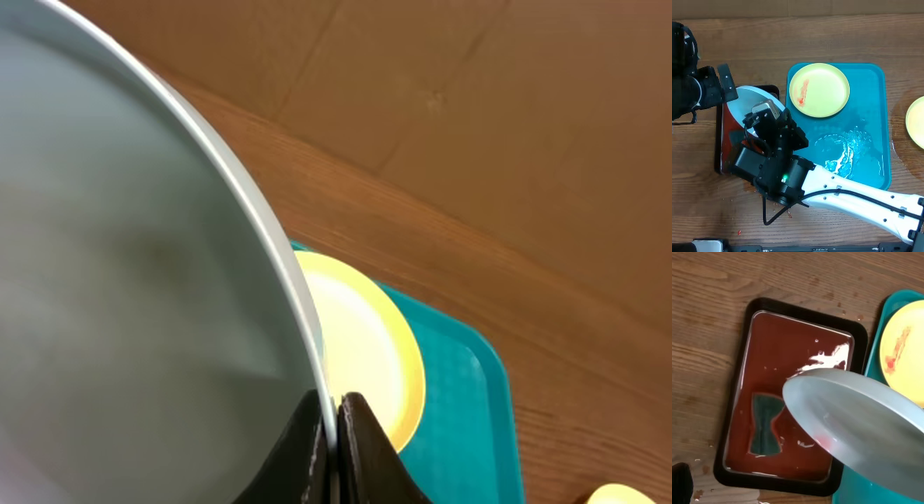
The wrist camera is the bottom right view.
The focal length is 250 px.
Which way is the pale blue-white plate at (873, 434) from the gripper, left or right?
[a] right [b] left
a
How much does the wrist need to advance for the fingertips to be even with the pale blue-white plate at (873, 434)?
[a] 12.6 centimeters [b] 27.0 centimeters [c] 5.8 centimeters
a
